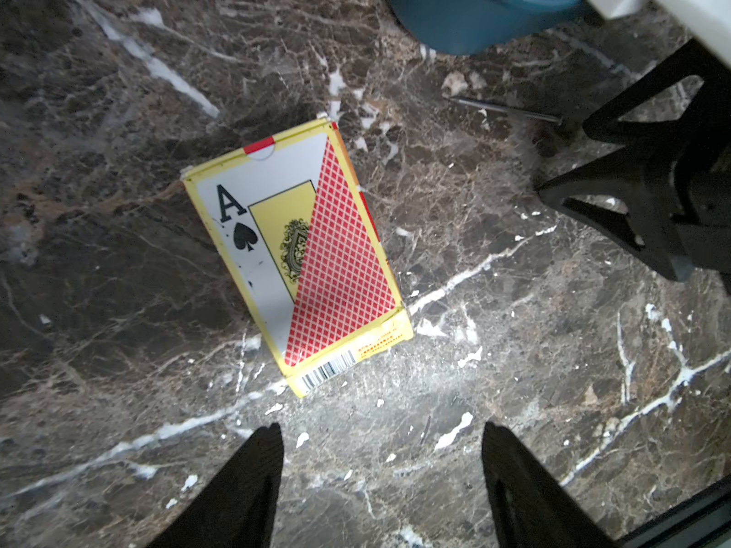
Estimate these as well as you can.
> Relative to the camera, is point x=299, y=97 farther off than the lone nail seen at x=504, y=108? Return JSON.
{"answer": false}
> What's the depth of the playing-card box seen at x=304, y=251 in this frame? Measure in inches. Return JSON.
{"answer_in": 5.5}
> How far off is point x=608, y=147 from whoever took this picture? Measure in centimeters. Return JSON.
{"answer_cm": 19.7}
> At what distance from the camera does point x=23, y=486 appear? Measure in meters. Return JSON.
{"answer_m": 0.142}
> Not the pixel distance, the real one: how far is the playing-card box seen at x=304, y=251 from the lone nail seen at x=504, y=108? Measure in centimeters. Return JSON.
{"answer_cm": 14.1}
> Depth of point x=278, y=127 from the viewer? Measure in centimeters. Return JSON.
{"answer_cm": 14.8}
